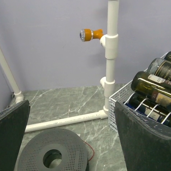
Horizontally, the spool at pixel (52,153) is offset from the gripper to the left.
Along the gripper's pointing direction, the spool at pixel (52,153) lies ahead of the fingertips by 54 millimeters.
